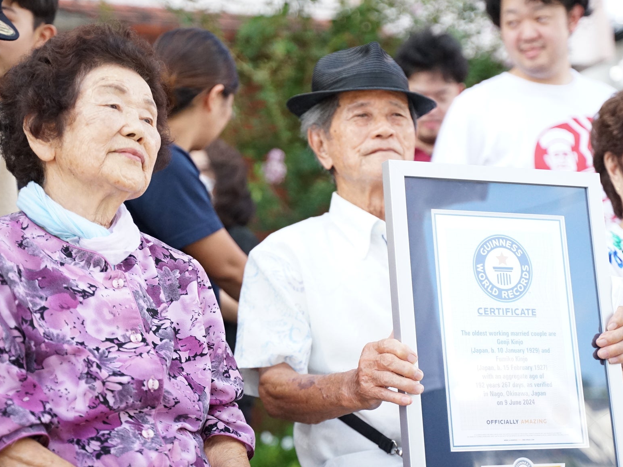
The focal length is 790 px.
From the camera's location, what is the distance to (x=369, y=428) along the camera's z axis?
2.86m

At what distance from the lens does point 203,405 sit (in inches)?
95.0

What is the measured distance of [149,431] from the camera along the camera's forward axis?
2.19 m

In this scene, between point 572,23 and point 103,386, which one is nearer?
point 103,386

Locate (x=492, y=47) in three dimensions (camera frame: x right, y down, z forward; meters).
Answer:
(1.81, -1.86, 7.94)

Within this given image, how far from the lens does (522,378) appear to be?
2420 millimetres

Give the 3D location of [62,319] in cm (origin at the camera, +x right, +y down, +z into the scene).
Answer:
(-67, 23, 214)

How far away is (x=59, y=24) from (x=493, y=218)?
561cm

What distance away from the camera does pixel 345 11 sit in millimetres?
7342

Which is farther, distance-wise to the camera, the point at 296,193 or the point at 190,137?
the point at 296,193

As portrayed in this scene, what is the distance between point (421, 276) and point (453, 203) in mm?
275

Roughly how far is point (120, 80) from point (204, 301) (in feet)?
2.50

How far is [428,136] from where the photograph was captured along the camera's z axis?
5.21 m

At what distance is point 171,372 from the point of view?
2367 mm

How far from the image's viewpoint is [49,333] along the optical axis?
2118 mm

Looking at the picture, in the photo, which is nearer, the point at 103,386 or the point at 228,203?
the point at 103,386

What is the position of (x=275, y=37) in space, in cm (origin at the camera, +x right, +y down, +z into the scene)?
(-33, -183, 742)

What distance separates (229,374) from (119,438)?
53cm

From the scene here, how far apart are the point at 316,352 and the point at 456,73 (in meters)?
2.98

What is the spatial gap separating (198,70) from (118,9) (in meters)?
4.27

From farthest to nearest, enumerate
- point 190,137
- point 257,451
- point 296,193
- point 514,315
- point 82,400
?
point 296,193 > point 257,451 > point 190,137 > point 514,315 > point 82,400

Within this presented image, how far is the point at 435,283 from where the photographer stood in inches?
94.9

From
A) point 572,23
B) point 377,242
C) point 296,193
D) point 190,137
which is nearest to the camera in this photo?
point 377,242
